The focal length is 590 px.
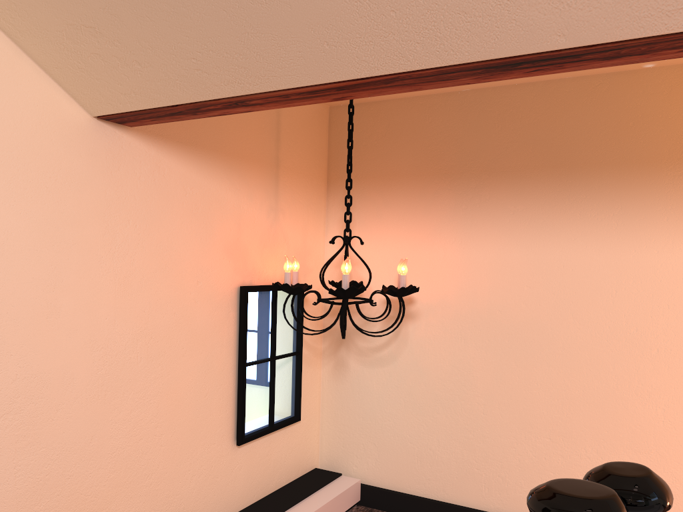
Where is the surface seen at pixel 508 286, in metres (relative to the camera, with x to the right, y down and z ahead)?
(0.70, 0.03, 2.47)

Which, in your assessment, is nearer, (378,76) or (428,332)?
(378,76)

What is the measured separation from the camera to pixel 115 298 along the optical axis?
1.80m

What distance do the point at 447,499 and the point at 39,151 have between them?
2138mm

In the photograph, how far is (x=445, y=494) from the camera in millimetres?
2654

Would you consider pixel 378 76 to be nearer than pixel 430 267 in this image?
Yes

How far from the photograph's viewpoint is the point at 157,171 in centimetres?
193

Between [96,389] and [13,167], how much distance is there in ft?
2.21

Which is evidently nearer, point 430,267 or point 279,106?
point 279,106

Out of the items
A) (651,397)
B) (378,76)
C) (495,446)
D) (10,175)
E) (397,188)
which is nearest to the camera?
(378,76)

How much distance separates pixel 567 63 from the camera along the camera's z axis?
116 centimetres

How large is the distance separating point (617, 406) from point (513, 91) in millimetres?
1339

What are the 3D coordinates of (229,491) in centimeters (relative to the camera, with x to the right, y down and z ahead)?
(-45, 84, 236)

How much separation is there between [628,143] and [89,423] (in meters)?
2.13

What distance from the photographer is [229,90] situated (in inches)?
57.1

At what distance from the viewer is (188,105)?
1.55 meters

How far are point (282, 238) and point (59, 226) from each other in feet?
3.54

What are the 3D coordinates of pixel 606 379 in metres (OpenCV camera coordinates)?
(1.03, 0.39, 2.30)

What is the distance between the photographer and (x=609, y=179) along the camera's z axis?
2.29 meters

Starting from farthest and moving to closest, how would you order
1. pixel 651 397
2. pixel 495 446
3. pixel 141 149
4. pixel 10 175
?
pixel 495 446, pixel 651 397, pixel 141 149, pixel 10 175

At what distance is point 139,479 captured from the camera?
1.94m

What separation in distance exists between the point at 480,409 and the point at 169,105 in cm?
177

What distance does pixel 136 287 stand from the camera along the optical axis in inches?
73.7
